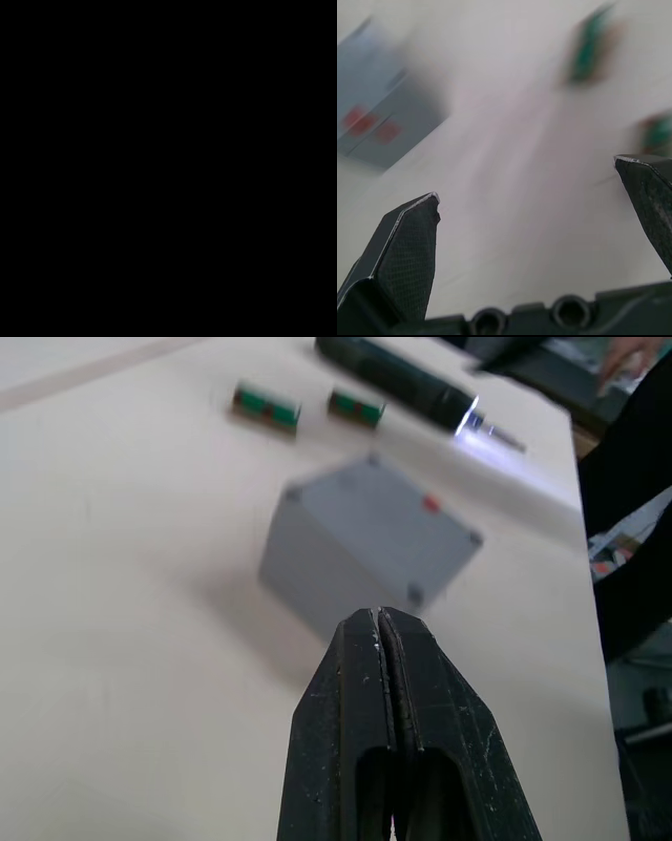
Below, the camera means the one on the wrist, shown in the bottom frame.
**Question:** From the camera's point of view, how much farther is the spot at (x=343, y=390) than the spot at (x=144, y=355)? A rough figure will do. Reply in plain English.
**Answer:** The gap is 8 centimeters.

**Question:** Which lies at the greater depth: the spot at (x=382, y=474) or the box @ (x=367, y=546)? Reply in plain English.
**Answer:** The spot at (x=382, y=474), by depth.

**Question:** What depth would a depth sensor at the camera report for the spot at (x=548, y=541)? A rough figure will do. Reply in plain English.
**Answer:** 35 centimeters, roughly.

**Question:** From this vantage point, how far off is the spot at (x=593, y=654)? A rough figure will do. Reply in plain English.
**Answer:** 27 centimeters.

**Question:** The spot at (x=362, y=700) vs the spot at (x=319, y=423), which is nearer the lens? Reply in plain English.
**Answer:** The spot at (x=362, y=700) is nearer the lens.

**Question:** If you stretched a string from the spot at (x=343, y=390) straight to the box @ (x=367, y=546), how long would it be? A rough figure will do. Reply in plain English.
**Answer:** roughly 28 centimeters

